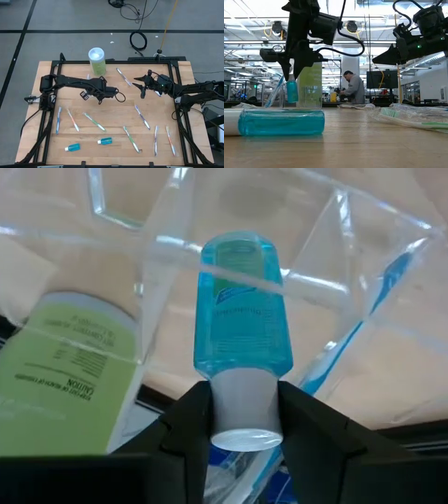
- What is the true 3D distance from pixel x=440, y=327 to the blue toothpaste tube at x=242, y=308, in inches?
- 6.8 inches
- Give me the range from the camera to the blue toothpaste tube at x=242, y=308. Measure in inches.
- 4.5 inches
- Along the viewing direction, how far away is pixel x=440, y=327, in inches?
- 8.3 inches
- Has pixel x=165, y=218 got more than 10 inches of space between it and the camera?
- No
